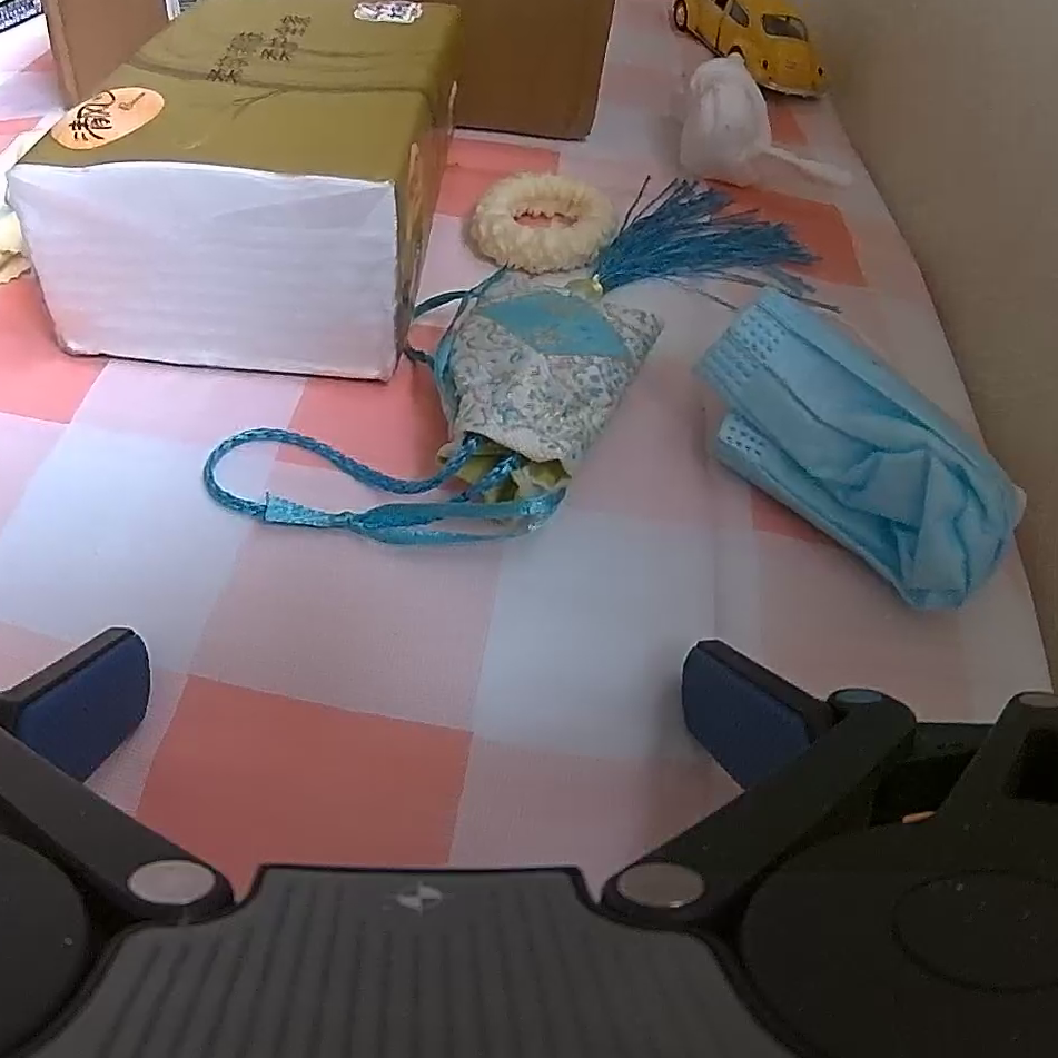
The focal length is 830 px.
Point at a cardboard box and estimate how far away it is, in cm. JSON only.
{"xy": [234, 203], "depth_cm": 17.1}
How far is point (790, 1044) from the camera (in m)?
0.04
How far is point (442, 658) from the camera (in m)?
0.15
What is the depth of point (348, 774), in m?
0.14
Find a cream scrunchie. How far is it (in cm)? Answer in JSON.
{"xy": [580, 223], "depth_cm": 24.0}
